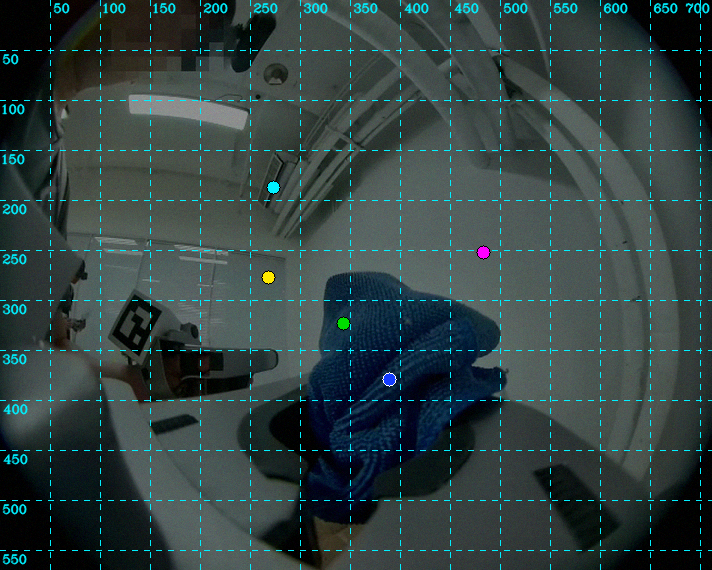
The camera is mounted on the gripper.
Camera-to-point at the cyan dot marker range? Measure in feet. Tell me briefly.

Somewhere near 6.0ft.

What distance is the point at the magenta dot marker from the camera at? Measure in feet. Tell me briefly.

That's 2.7ft.

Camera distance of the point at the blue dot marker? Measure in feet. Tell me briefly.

Looks like 0.2ft.

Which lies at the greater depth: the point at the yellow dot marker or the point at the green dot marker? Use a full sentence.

I'd go with the point at the yellow dot marker.

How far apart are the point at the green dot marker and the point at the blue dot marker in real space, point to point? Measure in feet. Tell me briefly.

Looks like 0.1ft.

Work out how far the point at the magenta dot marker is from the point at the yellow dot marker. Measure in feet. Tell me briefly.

They're about 8.5ft apart.

